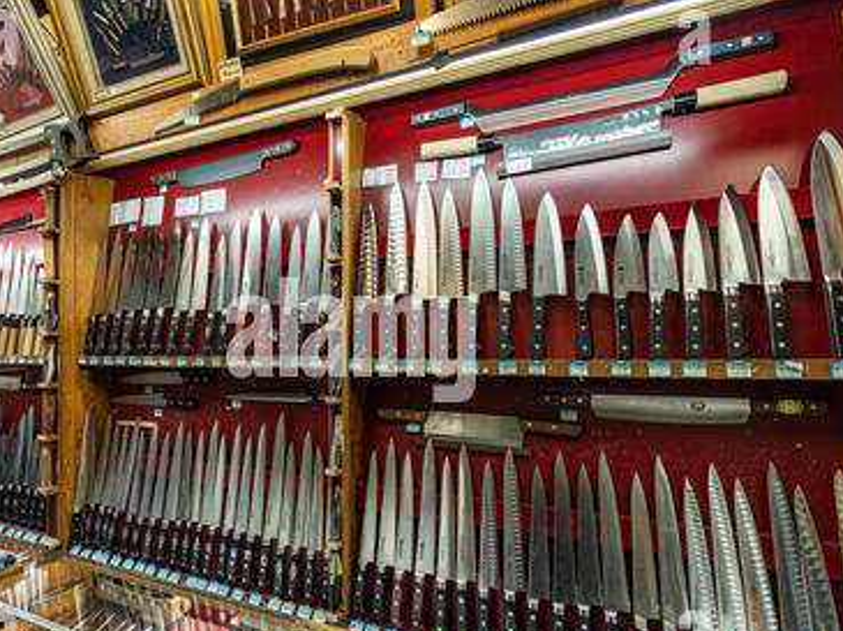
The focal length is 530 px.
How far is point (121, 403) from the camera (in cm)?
156.3
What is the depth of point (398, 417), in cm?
117.5
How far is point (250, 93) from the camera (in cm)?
130.3
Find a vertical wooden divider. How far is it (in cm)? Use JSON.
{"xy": [75, 322], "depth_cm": 148.7}
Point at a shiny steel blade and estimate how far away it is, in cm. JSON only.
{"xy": [668, 551], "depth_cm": 92.0}
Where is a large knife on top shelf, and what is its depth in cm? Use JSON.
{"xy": [606, 130], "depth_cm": 102.3}
